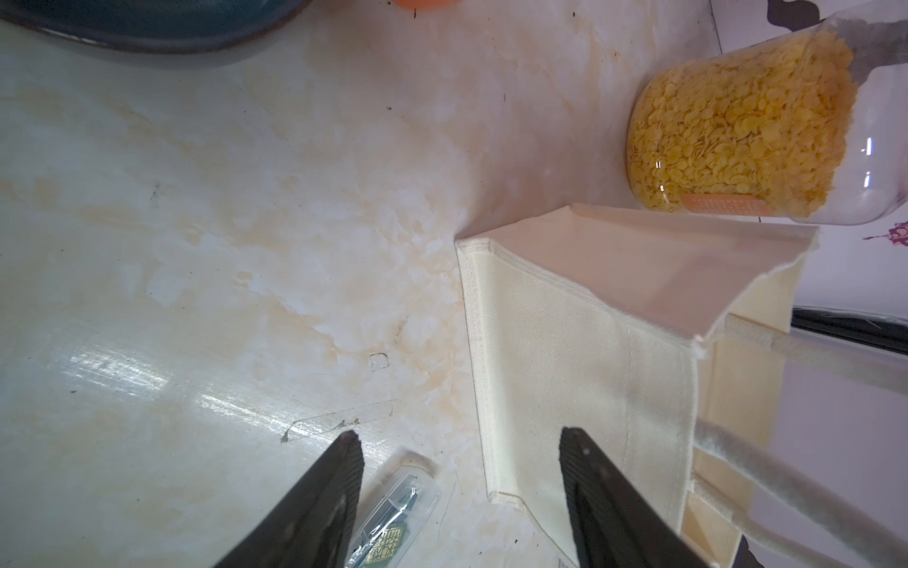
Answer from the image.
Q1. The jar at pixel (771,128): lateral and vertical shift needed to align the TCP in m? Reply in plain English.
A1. Before approaching the jar at pixel (771,128), the arm must first move 0.223m to the right and 0.072m up.

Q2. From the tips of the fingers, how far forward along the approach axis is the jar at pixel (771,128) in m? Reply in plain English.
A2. Moving straight along its axis, the tool tip reaches the level of the jar at pixel (771,128) after 0.181m.

